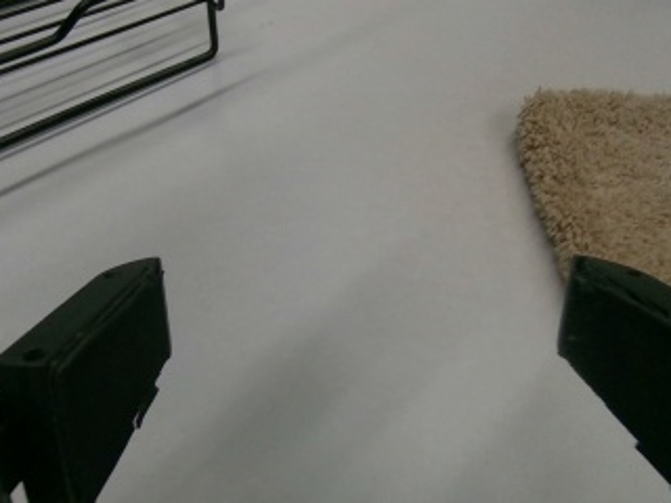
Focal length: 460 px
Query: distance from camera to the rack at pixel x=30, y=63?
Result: 22.7 cm.
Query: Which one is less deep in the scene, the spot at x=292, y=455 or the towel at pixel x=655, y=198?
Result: The spot at x=292, y=455.
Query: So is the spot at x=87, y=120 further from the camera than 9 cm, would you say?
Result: Yes.
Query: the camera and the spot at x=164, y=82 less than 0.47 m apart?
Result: Yes.
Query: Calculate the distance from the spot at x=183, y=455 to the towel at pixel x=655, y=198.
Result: 20.4 cm.
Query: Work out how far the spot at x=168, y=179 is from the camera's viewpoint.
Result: 19.5 cm.
